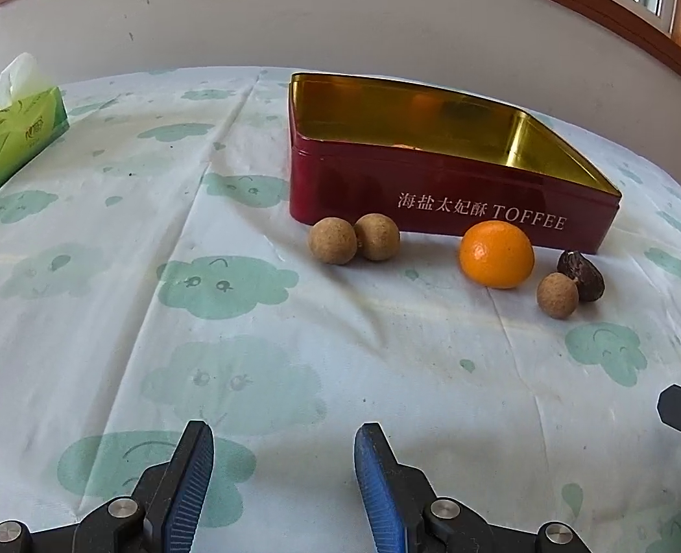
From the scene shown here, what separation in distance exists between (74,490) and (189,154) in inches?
10.05

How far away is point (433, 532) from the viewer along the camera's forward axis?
0.069 meters

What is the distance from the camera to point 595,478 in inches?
5.04

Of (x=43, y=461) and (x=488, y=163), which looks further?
(x=488, y=163)

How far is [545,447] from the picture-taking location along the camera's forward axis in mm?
138

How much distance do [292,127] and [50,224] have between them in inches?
6.51

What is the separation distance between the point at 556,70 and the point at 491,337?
0.712m

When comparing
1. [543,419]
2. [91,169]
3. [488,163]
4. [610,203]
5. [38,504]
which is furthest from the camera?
[91,169]

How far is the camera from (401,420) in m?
0.141

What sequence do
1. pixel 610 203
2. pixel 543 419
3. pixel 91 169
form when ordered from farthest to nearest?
pixel 91 169 → pixel 610 203 → pixel 543 419

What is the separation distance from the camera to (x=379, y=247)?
0.650 ft

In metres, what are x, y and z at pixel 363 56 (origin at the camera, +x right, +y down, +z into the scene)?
(0.052, -0.390, 0.629)

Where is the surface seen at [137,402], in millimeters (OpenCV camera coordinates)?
(-75, 46, 129)

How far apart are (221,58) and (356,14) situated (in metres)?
0.248

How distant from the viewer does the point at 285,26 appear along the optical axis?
23.23 inches

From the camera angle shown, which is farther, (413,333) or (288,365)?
(413,333)

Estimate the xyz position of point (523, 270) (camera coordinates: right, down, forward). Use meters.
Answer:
(0.096, -0.006, 0.194)

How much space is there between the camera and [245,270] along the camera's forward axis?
0.628 ft

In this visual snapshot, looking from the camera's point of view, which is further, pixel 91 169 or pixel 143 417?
pixel 91 169

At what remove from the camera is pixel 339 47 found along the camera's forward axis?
619 mm

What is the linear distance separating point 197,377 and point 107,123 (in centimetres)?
34.4

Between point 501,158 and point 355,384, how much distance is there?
31.4cm

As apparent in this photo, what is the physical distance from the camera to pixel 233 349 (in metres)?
0.155
